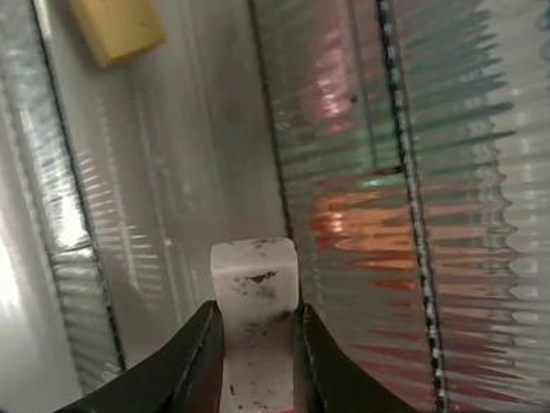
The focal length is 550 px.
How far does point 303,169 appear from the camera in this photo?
0.17 meters

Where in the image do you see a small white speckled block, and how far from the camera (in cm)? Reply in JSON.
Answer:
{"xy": [254, 278], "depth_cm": 13.8}

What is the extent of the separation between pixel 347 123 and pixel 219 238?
8.4cm

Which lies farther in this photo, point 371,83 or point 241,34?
point 241,34

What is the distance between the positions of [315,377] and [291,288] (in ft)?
0.17

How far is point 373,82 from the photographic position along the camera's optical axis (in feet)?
0.47

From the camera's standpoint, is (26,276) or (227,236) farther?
(227,236)

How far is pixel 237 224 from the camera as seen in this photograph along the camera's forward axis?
0.21 metres

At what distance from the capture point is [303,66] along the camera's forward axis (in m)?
0.16

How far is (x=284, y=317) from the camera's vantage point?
0.14 meters

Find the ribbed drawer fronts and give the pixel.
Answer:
[480, 190]

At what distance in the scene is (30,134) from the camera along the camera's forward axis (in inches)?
7.16

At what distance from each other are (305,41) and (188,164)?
0.07 metres

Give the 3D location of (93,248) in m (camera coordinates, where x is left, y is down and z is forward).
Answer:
(0.062, 0.015, 0.190)

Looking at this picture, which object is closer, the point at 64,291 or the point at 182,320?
the point at 64,291

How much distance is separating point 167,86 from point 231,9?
38mm

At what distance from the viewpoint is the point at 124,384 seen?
0.291ft

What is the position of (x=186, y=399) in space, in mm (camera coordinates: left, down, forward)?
(14, 30, 84)

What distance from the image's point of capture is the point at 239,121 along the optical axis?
0.681 ft
